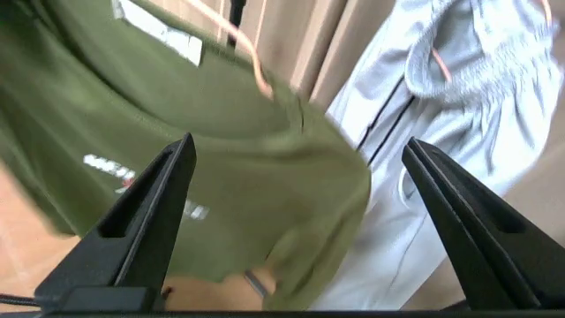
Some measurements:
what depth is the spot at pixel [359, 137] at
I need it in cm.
The camera is 47.4 cm from the spot at pixel [359, 137].
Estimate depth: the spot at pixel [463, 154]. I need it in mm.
Looks like 286 mm.
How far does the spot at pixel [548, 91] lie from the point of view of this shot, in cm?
23.6 cm, roughly.
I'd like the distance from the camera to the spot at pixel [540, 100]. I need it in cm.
23.7 cm or so.
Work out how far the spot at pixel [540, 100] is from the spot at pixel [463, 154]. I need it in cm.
Approximately 7.4 cm.
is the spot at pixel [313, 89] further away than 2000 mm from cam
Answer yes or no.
no
